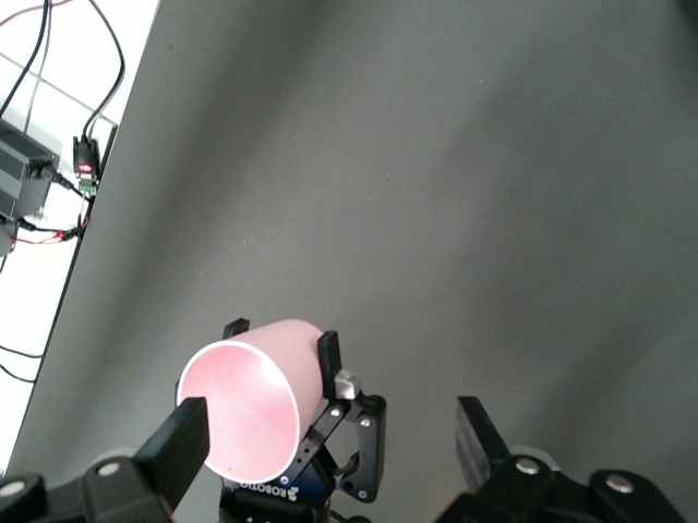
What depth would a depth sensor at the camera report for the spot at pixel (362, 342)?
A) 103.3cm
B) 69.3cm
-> B
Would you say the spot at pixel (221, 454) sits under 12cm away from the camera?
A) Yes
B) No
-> B
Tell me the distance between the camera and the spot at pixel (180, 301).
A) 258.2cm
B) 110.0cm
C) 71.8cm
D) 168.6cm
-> C
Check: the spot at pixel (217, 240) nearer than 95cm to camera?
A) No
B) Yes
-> B
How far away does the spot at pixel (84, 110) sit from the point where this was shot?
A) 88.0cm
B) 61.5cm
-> B
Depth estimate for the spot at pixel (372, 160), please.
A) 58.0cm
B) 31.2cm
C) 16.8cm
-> A
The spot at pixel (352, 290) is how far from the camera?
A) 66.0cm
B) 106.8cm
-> A
